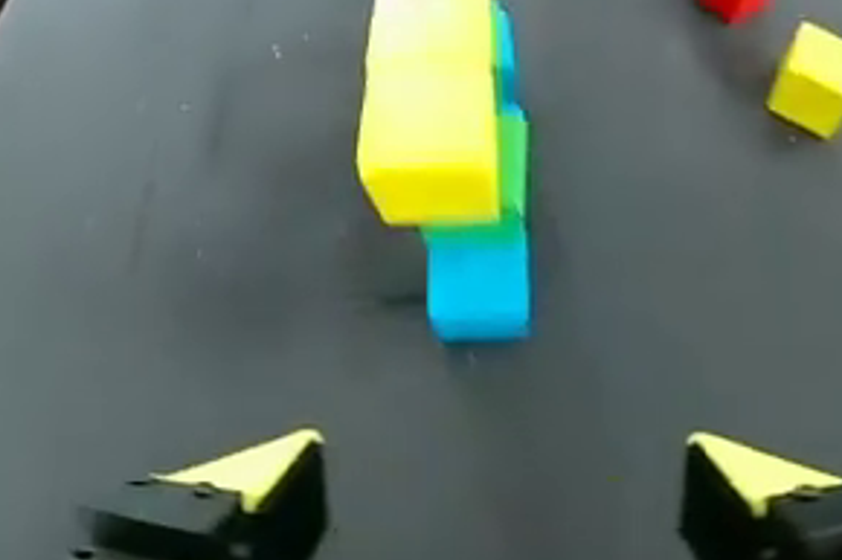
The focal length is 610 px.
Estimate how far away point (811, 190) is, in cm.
23.0
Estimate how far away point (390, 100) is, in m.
0.147
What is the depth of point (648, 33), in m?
0.265
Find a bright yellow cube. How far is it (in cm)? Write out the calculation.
Pixel: (425, 21)
Edges: (373, 26), (492, 26)
Size in pixels = 492 - 373 = 119 px
Actual size: about 3.2 cm
Distance from the camera = focal length * actual size / size in pixels = 610 * 3.2 / 119 = 16.4 cm
